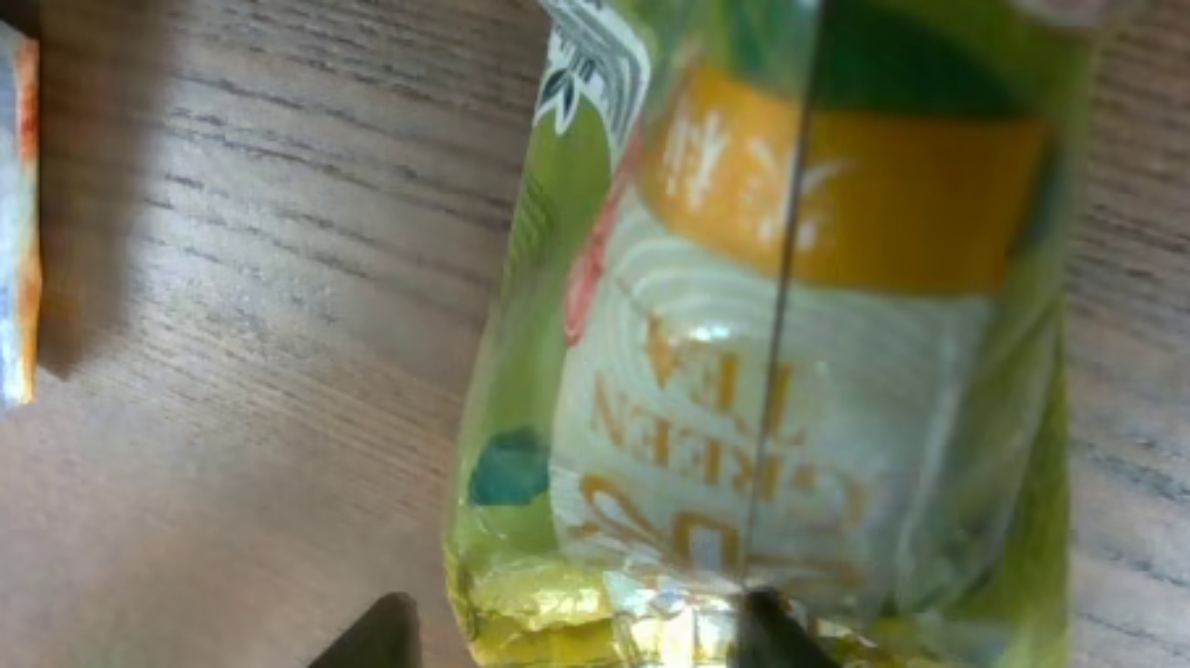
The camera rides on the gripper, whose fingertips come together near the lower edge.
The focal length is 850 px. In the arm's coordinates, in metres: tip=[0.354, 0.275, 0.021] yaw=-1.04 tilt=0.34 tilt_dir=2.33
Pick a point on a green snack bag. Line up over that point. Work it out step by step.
Green snack bag: at (761, 420)
Where the gripper would land: (652, 466)
Offset right in the picture ≈ 0.017 m
Offset up in the picture ≈ 0.033 m
Picture right, in the arm's axes = (cos(yaw), sin(yaw)) = (cos(-1.04), sin(-1.04)) = (0.506, -0.862)
Picture up, in the arm's axes = (-sin(yaw), cos(yaw)) = (0.862, 0.506)
Move = offset right × picture right + offset up × picture up = 0.017 × (0.506, -0.862) + 0.033 × (0.862, 0.506) = (0.037, 0.002) m
New position = tip + move = (0.354, 0.275) + (0.037, 0.002) = (0.391, 0.277) m
Distance to move = √(0.037² + 0.002²) = 0.037 m
Lined up already (within 0.02 m)? 0.037 ≥ 0.02, so no
